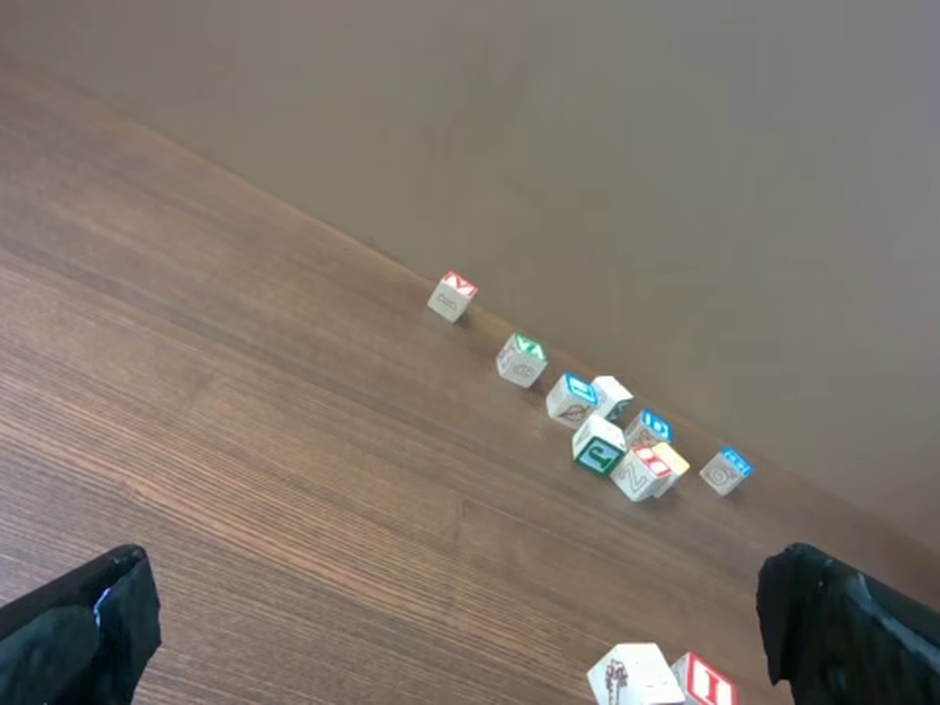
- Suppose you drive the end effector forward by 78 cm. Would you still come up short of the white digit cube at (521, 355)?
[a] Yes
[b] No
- b
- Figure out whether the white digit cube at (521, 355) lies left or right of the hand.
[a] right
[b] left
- a
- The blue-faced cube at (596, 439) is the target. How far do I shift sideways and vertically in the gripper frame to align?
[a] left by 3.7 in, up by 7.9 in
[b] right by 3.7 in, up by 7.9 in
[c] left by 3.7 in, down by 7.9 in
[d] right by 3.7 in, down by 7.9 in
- d
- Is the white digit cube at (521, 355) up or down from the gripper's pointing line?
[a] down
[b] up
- a
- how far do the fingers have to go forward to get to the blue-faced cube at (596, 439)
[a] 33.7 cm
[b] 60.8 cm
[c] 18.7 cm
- a
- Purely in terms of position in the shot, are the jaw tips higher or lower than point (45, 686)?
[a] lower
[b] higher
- b
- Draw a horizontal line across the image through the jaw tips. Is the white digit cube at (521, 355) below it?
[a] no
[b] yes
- a
